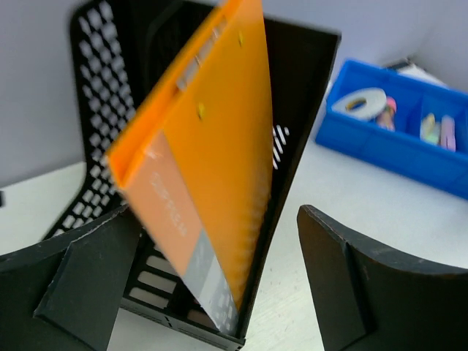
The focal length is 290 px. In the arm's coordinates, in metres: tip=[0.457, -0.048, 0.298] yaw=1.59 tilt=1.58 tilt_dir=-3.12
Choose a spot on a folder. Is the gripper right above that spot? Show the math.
Folder: at (191, 162)
Going straight down, the gripper lands at: (215, 281)
Gap right in the image: about -0.016 m
Gap up in the image: about 0.027 m
Image right, in the arm's axes = (cos(yaw), sin(yaw)) = (cos(1.59), sin(1.59)) = (-0.019, 1.000)
Image up, in the arm's axes = (-sin(yaw), cos(yaw)) = (-1.000, -0.019)
Move = gap right * image right + gap up * image up = -0.016 * (-0.019, 1.000) + 0.027 * (-1.000, -0.019) = (-0.027, -0.017) m
New position = tip + move = (0.457, -0.048) + (-0.027, -0.017) = (0.430, -0.065) m
Length of the move = sqrt((-0.027)^2 + (-0.017)^2) = 0.032 m
Lined up (within 0.02 m)? 0.032 >= 0.02, so no
